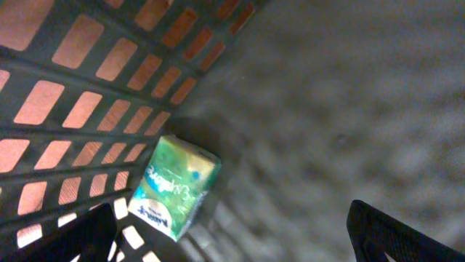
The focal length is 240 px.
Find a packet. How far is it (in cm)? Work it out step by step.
Pixel: (183, 167)
Edge pixels: (153, 227), (194, 146)
Size in the image = sqrt((194 - 153)**2 + (227 - 146)**2) = 91 px
Real size ~ 7.4 cm
Distance = focal length * real size / size in the image = 240 * 7.4 / 91 = 19.5 cm
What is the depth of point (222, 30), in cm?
17.5
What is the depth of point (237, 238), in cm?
20.3
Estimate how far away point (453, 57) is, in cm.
16.2
